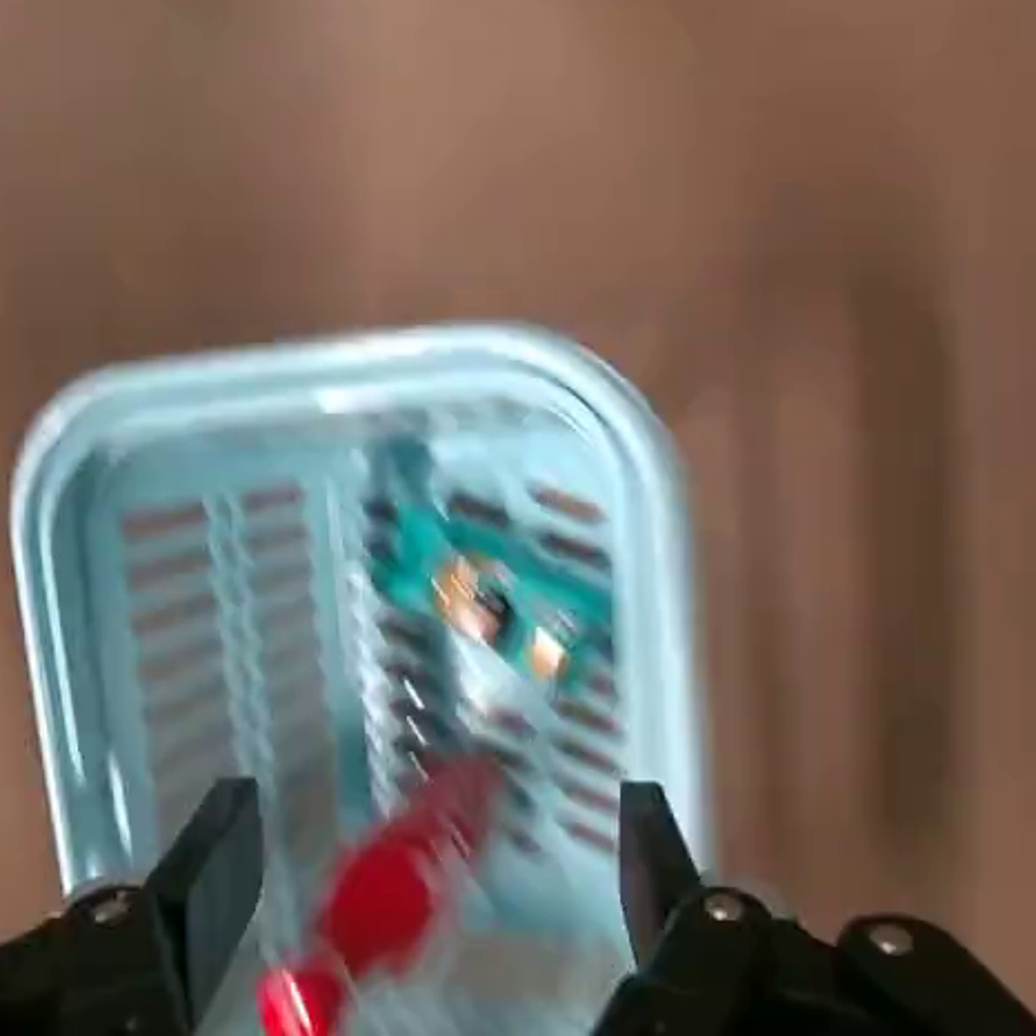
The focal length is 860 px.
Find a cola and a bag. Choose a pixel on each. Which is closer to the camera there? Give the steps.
Cola: at (376, 892), depth ~ 34.1 cm
Bag: at (476, 592), depth ~ 44.7 cm
Depths: 34.1 < 44.7
Closer to the camera: cola
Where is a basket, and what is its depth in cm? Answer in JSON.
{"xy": [354, 392], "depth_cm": 26.4}
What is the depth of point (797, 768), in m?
0.41
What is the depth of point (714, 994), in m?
0.08
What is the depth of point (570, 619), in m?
0.43
